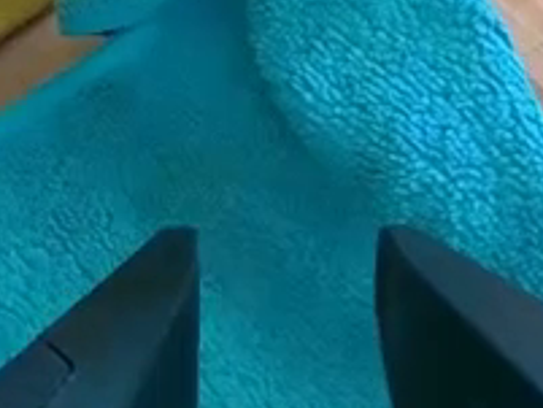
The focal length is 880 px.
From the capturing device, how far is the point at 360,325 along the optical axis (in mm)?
192

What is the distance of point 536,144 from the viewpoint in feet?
0.59

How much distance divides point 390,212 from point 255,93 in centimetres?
4.0

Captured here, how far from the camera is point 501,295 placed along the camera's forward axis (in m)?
0.09

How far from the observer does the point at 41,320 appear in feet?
0.63

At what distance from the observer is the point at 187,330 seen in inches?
3.45

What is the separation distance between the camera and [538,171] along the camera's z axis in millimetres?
179

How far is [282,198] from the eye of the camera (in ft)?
0.65

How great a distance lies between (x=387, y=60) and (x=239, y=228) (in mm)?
49

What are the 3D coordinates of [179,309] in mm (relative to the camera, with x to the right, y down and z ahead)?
(-9, 10, 83)

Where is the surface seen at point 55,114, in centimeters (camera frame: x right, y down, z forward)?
(-4.9, -2.0, 19.7)

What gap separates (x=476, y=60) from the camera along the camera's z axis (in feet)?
0.60

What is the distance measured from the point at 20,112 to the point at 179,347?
127 millimetres

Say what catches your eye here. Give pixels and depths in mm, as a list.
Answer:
- teal towel (376, 139): 183 mm

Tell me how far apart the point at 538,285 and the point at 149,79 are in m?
0.09
